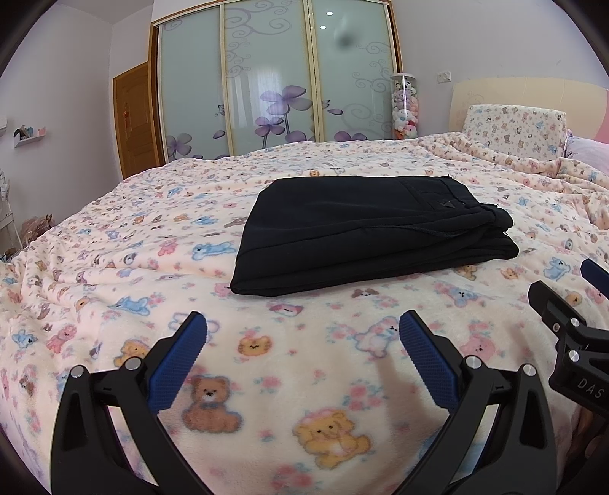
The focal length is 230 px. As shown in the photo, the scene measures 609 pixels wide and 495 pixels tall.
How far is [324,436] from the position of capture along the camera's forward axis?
83 mm

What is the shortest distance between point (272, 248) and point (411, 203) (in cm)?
18.6

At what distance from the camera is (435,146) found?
36.85 inches

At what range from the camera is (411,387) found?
0.098 metres

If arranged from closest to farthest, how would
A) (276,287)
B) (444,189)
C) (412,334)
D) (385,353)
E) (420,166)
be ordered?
1. (412,334)
2. (385,353)
3. (276,287)
4. (444,189)
5. (420,166)

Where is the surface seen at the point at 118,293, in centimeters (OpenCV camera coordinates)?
(-19.7, 4.7, 19.0)

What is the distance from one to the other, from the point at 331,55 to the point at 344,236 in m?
2.348

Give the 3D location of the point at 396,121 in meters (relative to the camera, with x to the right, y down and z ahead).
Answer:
(0.850, -1.178, 1.806)

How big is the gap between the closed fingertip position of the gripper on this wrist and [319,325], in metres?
0.034

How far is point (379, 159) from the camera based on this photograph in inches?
29.83

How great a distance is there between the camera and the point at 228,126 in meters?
1.913

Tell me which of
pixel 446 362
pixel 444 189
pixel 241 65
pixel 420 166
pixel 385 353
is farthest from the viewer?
pixel 241 65

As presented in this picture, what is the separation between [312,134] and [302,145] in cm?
98.5

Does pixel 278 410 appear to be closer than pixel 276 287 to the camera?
Yes

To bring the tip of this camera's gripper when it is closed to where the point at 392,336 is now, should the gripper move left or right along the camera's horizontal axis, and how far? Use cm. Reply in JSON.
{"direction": "right", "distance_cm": 5.7}

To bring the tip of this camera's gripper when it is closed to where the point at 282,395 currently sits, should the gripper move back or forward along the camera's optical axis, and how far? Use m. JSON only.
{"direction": "back", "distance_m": 0.024}

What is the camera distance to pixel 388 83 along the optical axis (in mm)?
1812

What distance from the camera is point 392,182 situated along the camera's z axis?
0.334m

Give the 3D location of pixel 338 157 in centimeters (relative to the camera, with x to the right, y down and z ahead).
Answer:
(14.4, -38.0, 90.7)

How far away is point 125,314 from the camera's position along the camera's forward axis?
158mm

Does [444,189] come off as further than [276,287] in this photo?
Yes

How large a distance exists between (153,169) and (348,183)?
37.89 inches

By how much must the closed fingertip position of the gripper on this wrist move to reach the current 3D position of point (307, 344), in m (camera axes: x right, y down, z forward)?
(0.003, 0.025, 0.010)

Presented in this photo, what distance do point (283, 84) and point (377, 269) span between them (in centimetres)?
221.9

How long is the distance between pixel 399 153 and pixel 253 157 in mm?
680

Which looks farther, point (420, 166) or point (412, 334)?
point (420, 166)

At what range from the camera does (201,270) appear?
9.42 inches
